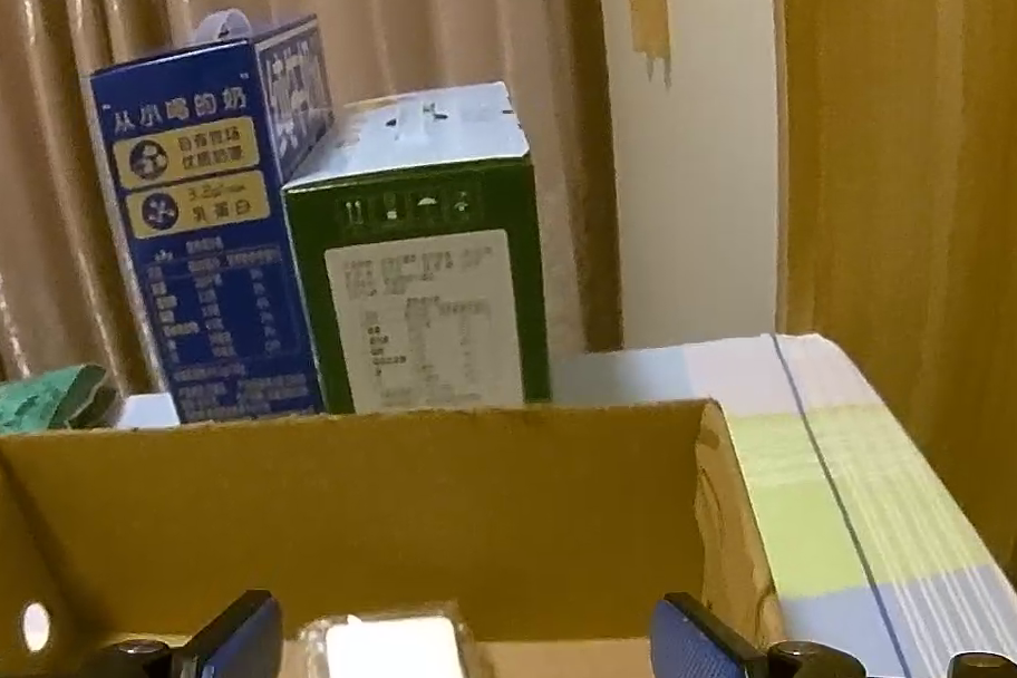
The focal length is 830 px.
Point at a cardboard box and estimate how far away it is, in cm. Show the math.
Pixel: (415, 238)
Opposite edges: (299, 268), (538, 240)
Apparent span = sqrt((538 - 299)^2 + (268 - 240)^2) = 241 px
True span: about 12.1 cm
Depth = focal length * true span / apparent span = 830 * 12.1 / 241 = 41.7 cm
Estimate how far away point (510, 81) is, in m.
1.27
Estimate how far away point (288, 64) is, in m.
0.42
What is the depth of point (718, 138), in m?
0.71
